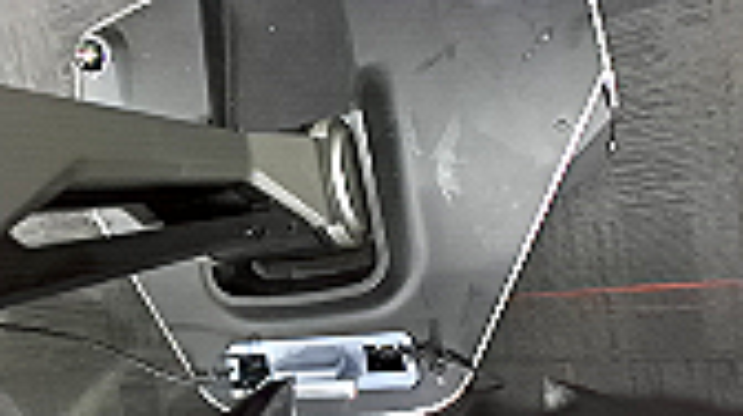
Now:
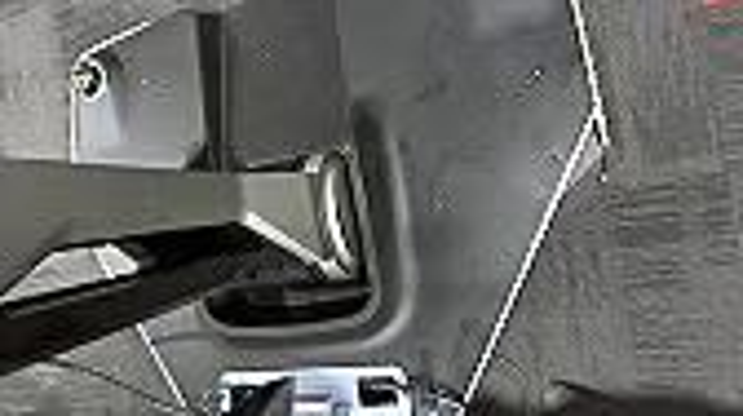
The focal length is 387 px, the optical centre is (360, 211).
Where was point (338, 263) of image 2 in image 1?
[346, 230]
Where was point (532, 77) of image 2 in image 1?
[541, 41]
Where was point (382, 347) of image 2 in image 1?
[390, 316]
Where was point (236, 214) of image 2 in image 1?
[245, 173]
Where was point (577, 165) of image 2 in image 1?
[585, 129]
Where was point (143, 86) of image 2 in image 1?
[148, 61]
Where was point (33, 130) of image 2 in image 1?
hidden
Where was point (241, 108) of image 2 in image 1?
[245, 82]
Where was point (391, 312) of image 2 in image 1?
[398, 281]
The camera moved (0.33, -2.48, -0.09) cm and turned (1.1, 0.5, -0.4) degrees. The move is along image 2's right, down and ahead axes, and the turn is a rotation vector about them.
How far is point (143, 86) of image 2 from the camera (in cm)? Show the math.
Same point in image 1: (148, 61)
Lens distortion: small
With the camera's turn undone = (148, 61) rotated by (-1.1, -0.5, 0.4) degrees = (146, 67)
Shift in y = 67 - 86 = -19 px
Pixels from centre = 67 - 211 = -144 px
Depth = (focal length × move down - pixels from centre × move ahead) / shift = (387 × (-2.48) - (-144) × (-0.09)) / (-19) = (-959.76 - 12.96) / (-19) = -972.72 / (-19) = 51.2 cm
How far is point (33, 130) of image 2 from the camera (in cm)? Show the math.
Same point in image 1: hidden, so can't triangulate
Depth ≈ 95.2 cm
